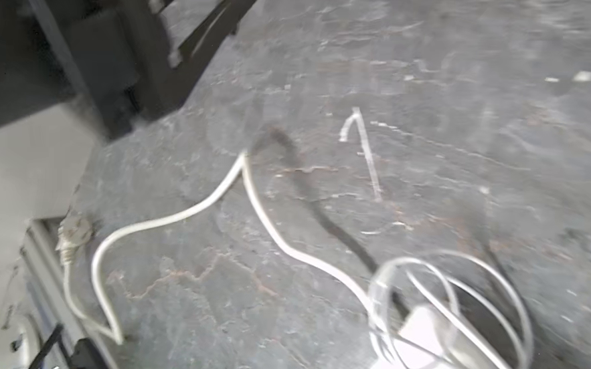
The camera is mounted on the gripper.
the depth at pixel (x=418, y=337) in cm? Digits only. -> 23.8
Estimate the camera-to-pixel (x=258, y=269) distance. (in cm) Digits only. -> 38.0
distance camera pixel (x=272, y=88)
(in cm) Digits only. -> 39.9
